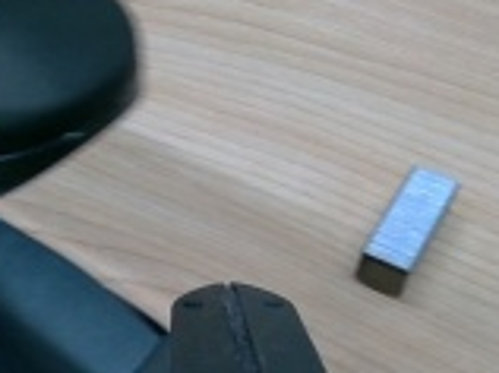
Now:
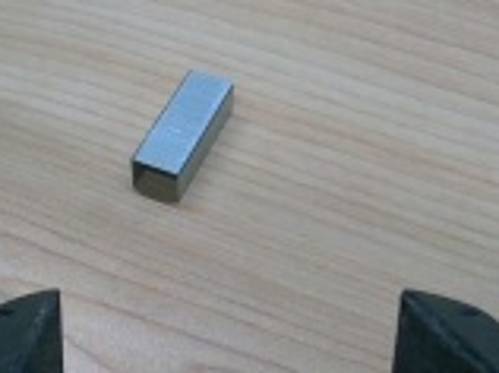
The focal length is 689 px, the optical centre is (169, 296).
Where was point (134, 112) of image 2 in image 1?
[352, 199]
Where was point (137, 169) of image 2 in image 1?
[364, 260]
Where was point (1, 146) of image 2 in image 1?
[222, 221]
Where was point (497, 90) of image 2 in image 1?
out of view
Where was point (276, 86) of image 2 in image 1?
[493, 186]
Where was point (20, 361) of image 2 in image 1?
on the gripper
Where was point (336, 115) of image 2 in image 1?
out of view
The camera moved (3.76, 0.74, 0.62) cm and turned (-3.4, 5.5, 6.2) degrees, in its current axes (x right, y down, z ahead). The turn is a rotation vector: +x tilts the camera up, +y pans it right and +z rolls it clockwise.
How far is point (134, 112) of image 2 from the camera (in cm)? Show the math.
In image 1: (352, 199)
Lens distortion: small
Corrected for the turn = (352, 199) rotated by (3.4, -5.5, -6.2) degrees = (271, 144)
Disparity in x = 271 - 134 = 137 px
Pixels from centre = 271 - 169 = 102 px
Depth = (focal length * move right - pixels from centre * move ahead) / disparity = (689 * 3.76 - 102 * 0.62) / 137 = (2590.64 - 63.24) / 137 = 2527.4 / 137 = 18.4 cm
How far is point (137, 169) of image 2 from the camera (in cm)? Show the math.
In image 1: (364, 260)
Lens distortion: small
Corrected for the turn = (364, 260) rotated by (3.4, -5.5, -6.2) degrees = (288, 203)
Disparity in x = 288 - 137 = 151 px
Pixels from centre = 288 - 169 = 119 px
Depth = (focal length * move right - pixels from centre * move ahead) / disparity = (689 * 3.76 - 119 * 0.62) / 151 = (2590.64 - 73.78) / 151 = 2516.86 / 151 = 16.7 cm
